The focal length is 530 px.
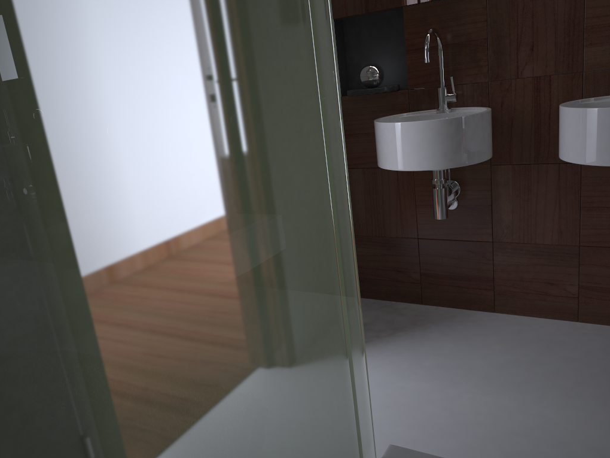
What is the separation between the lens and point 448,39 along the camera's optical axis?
6.64ft

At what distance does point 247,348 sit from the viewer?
0.55 meters

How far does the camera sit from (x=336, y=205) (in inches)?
28.0

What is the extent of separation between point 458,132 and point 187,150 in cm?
144

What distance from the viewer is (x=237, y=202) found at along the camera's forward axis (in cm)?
53

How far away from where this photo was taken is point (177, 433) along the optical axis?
466mm

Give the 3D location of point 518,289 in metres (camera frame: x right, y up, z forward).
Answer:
(0.87, -0.25, 2.17)

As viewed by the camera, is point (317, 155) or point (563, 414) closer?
point (317, 155)

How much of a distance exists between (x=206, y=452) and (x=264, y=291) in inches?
6.6

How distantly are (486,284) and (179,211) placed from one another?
1.99 m

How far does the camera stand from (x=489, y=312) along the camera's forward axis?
2263mm

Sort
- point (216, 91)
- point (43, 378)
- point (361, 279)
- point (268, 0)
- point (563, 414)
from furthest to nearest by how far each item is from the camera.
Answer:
point (361, 279) > point (563, 414) > point (268, 0) > point (216, 91) > point (43, 378)

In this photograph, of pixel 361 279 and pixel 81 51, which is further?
pixel 361 279

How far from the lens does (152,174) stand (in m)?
0.43

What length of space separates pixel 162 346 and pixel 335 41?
204 cm

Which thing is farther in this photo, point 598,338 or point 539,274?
point 539,274

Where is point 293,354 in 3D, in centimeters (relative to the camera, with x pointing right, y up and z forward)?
(-1, -15, 63)

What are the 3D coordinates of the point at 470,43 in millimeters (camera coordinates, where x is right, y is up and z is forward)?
(620, 695, 1988)

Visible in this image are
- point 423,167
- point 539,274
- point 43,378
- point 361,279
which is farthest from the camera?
point 361,279

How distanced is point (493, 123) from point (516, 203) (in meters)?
0.33

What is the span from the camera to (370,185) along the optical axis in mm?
2367

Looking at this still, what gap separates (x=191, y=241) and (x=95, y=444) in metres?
0.18

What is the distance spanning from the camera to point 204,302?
0.49 m
